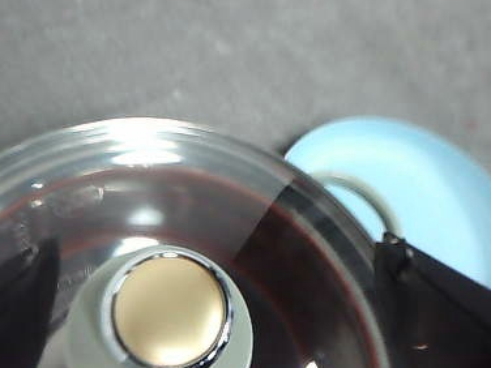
Query: Ignore everything else; how wide is the lid knob @ 167,324, in centimeters?
Result: roughly 3.9 centimetres
Query: Estimate how far from the lens the lid knob @ 167,324 is. (in centimeters)
Result: roughly 20.0 centimetres
